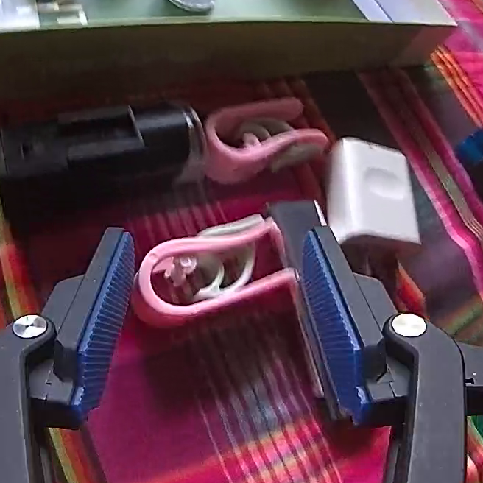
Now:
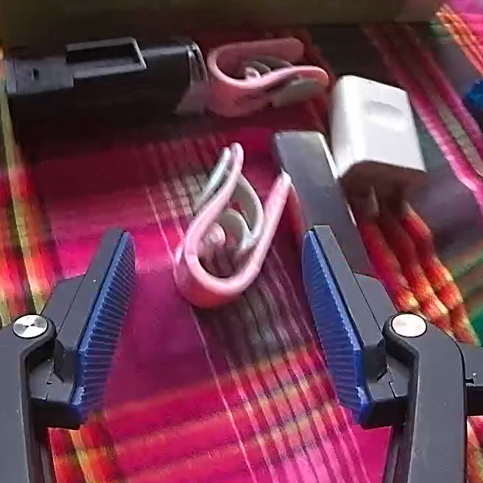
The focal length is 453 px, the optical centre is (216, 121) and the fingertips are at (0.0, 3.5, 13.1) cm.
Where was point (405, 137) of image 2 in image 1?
[402, 207]
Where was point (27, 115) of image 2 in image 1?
[17, 193]
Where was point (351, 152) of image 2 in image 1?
[348, 224]
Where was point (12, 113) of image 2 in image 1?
[0, 186]
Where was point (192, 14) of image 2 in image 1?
[187, 69]
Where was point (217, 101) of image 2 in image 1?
[215, 169]
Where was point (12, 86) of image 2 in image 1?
[1, 164]
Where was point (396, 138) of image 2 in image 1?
[394, 208]
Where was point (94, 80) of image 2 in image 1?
[89, 160]
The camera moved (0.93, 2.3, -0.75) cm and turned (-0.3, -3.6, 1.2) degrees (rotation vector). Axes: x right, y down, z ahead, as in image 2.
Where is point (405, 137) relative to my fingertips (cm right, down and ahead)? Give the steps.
In image 1: (402, 207)
Lens distortion: large, but it mostly cancels out here
Corrected for the turn = (402, 207) rotated by (0.3, 3.6, -1.2) degrees = (438, 203)
Shift in y = 203 - 137 = 66 px
Pixels from centre = 203 - 121 = 82 px
Depth = (focal length * move down - pixels from centre * move ahead) / shift = (453 * 2.3 - 82 * (-0.75)) / 66 = (1041.9 - (-61.5)) / 66 = 1103.4 / 66 = 16.7 cm
Right of the camera: about 7.4 cm
Down from the camera: about 0.6 cm
From the fingertips = (right, down, depth) - fingertips = (7.4, 0.6, 16.7) - (0.0, 3.5, 13.1) = (7.4, -2.9, 3.6) cm
Would closing now pinch that exact spot? no
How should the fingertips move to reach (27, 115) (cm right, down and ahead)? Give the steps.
In image 1: (17, 193)
Lens distortion: too large to triangulate
Depth by eye: about 12.7 cm
Right of the camera: about -5.6 cm
Down from the camera: about -0.2 cm
From the fingertips = (right, down, depth) - fingertips = (-5.6, -0.2, 12.7) - (0.0, 3.5, 13.1) = (-5.6, -3.7, -0.4) cm
Would closing now pinch that exact spot? no
